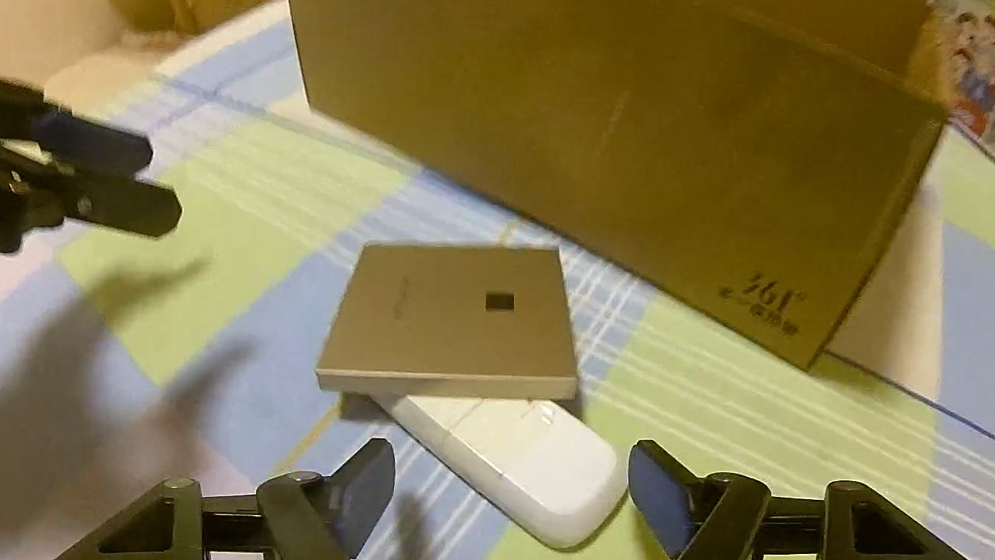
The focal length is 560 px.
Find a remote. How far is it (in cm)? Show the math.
Position in the image: (527, 455)
Opposite edges: (469, 484), (537, 400)
Size in the image = √((537 - 469)² + (484 - 400)²) = 108 px
Physical size ≈ 3.5 cm
Distance = focal length · physical size / size in the image = 560 · 3.5 / 108 = 18.1 cm
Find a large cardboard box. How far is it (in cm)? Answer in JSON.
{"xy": [715, 106], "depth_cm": 16.8}
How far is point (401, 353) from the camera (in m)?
0.19
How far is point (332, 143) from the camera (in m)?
0.32
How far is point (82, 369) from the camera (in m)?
0.20
